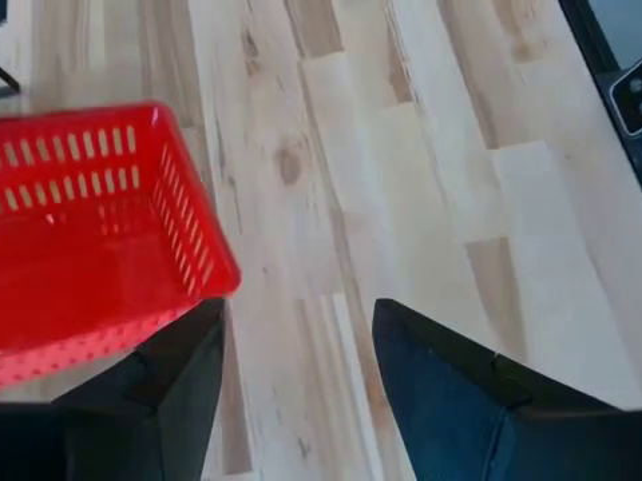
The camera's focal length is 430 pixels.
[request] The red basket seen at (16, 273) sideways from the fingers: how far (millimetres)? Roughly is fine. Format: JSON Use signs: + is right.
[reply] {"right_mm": -192}
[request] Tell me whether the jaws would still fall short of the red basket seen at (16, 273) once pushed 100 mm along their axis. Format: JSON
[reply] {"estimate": true}
